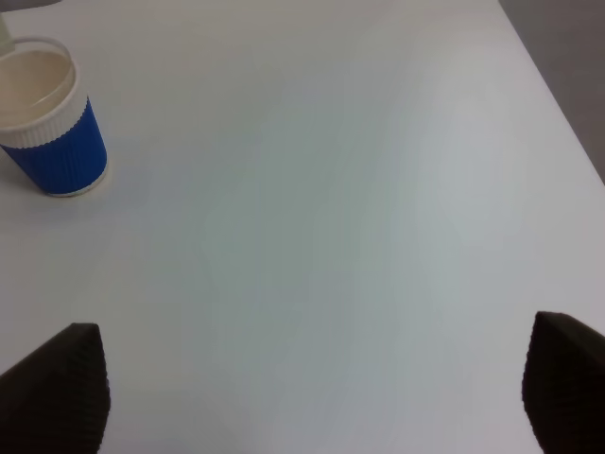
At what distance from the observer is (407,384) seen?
349 millimetres

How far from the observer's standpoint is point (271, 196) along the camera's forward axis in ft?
1.452

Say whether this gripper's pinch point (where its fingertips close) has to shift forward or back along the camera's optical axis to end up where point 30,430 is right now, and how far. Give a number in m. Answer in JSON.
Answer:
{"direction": "back", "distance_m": 0.033}

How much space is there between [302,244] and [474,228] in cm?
12.6

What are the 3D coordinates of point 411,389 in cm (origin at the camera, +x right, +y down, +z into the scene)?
(6.8, 9.6, 34.7)

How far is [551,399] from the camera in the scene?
112 mm

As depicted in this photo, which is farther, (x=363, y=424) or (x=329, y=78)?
(x=329, y=78)

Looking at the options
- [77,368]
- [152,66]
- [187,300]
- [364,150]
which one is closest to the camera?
[77,368]

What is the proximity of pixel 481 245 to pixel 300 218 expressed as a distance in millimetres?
132

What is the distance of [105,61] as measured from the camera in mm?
551

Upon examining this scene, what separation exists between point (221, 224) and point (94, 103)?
188mm

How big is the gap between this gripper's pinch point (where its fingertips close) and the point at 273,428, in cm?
23.4

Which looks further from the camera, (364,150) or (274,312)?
(364,150)

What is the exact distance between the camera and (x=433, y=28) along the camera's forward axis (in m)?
0.558

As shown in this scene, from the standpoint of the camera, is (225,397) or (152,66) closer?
(225,397)

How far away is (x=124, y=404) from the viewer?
0.349m

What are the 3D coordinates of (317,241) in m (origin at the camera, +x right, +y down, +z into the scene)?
(0.012, 0.008, 0.415)

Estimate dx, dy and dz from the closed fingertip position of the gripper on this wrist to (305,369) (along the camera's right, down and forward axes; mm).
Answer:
(-1, 56, 237)

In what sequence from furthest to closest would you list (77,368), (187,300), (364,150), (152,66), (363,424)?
(152,66)
(364,150)
(187,300)
(363,424)
(77,368)

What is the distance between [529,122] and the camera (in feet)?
1.564

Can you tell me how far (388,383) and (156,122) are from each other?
29.9 cm

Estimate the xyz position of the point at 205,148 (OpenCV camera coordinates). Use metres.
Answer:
(-0.079, -0.068, 0.476)

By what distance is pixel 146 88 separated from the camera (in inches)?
20.68

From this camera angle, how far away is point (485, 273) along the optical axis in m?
0.393

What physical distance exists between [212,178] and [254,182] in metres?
0.035

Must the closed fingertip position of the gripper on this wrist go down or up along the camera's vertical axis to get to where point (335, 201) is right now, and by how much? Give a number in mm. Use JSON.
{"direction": "up", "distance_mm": 53}

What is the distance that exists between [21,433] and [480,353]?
0.319 meters
